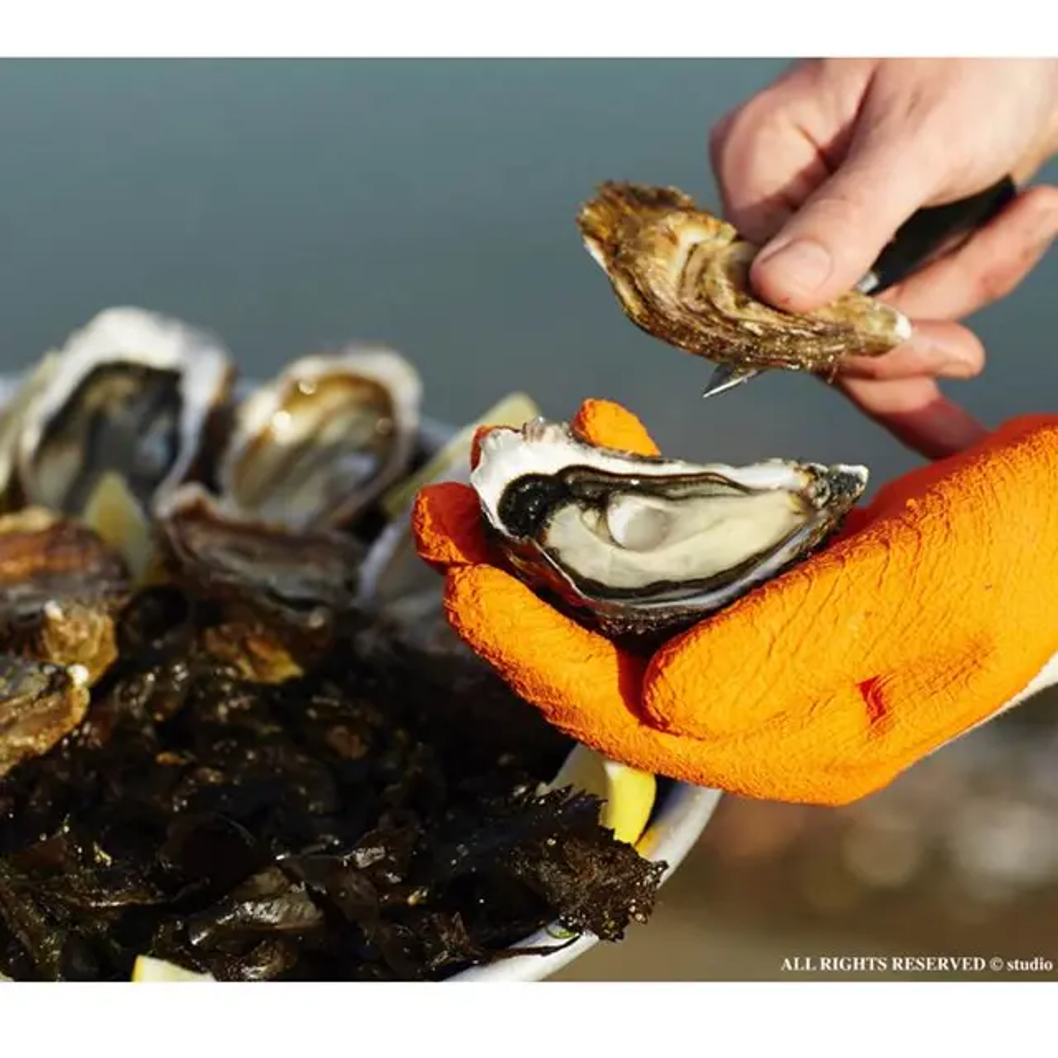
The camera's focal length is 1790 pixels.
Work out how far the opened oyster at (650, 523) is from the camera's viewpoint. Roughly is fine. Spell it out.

Forty-one centimetres

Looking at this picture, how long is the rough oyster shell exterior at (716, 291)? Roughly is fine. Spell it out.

Nine centimetres

